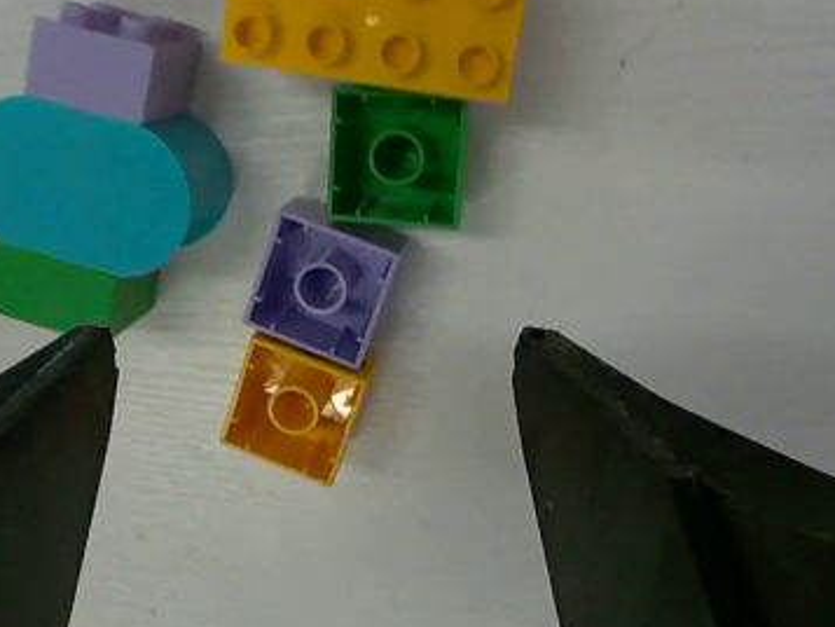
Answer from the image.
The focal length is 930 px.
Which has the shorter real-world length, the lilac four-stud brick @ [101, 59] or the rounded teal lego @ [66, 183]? The lilac four-stud brick.
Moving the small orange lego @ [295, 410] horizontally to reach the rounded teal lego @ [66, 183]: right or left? Left.
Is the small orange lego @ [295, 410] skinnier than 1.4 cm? No.
